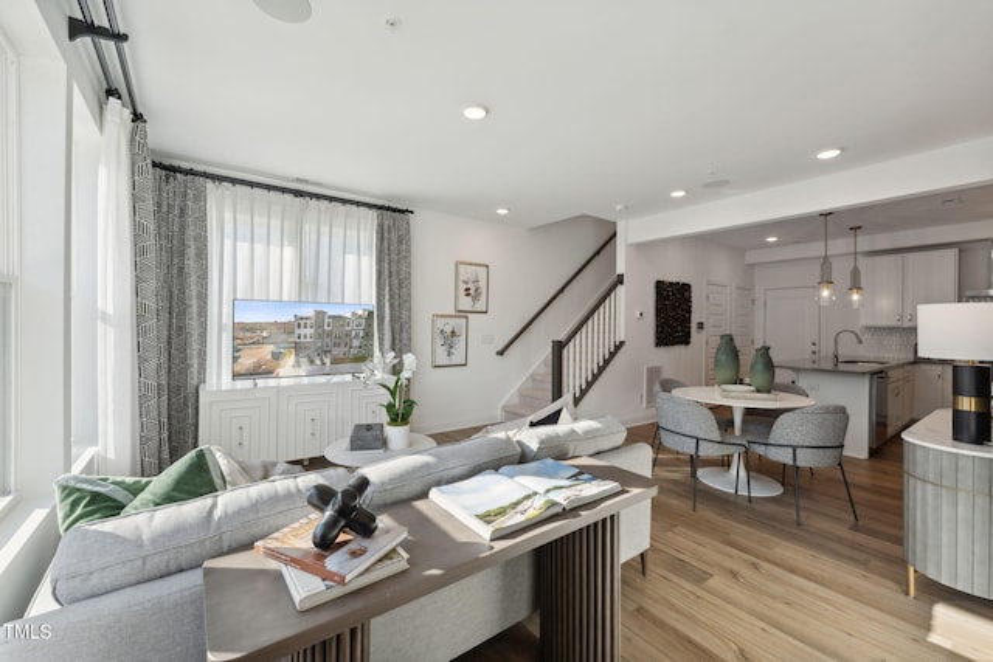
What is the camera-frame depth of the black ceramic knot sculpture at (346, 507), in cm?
95.1
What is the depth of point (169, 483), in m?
1.307
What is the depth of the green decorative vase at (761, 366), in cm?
336.5
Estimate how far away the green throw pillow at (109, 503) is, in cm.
118.3
